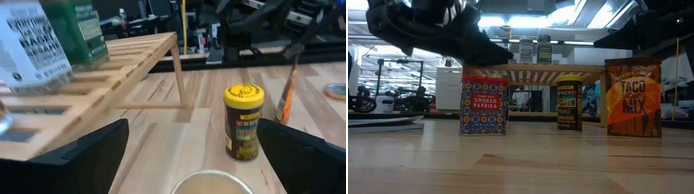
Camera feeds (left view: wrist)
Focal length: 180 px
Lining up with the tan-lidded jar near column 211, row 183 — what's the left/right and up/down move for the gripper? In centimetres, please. 1.7 to the right, 5.0 down
